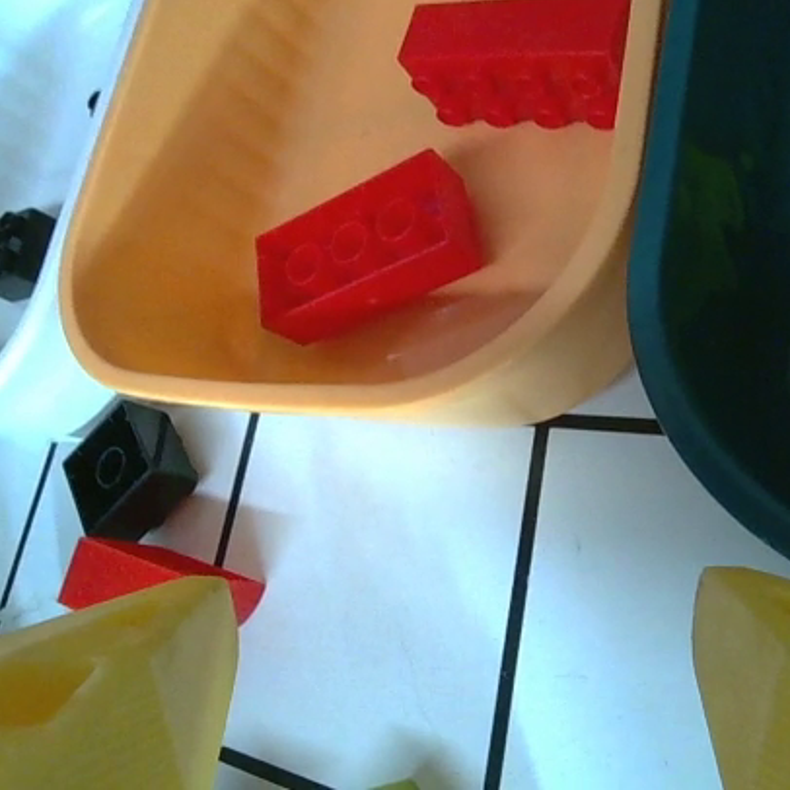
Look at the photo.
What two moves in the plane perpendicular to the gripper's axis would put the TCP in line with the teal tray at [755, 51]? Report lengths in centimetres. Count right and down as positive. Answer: (6.7, -5.2)
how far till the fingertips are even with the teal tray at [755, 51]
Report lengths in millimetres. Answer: 112
